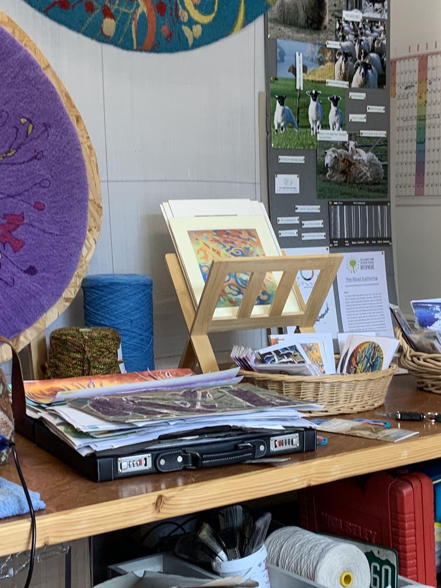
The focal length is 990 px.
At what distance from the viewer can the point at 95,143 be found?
244cm

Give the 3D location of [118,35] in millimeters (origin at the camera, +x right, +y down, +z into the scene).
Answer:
(-245, -618, 2450)

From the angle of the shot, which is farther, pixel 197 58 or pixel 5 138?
pixel 197 58

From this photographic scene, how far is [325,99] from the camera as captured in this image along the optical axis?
2780 mm

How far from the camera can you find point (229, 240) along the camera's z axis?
231 cm

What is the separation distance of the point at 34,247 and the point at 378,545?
944mm

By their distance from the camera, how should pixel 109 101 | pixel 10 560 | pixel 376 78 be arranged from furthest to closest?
pixel 376 78 → pixel 109 101 → pixel 10 560

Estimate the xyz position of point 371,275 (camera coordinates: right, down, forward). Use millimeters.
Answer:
(439, -53, 2869)

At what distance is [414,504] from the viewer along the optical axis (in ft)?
6.42

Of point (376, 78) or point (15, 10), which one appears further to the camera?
point (376, 78)

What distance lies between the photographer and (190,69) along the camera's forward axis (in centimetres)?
259

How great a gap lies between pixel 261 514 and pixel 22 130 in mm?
949

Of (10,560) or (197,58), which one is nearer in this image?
(10,560)

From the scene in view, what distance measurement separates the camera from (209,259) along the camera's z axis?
224cm

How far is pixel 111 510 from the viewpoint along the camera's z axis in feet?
4.46

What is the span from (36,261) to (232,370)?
0.49 m

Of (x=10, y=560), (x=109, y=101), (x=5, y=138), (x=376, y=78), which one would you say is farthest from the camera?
(x=376, y=78)

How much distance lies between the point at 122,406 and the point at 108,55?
1.11 metres

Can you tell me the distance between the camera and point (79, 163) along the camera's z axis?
2.18 meters

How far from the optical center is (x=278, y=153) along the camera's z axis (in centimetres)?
269

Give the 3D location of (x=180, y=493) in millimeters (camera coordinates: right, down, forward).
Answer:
(-58, 292, 1430)

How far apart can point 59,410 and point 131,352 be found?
65 centimetres

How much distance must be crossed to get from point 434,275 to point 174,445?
74.9 inches
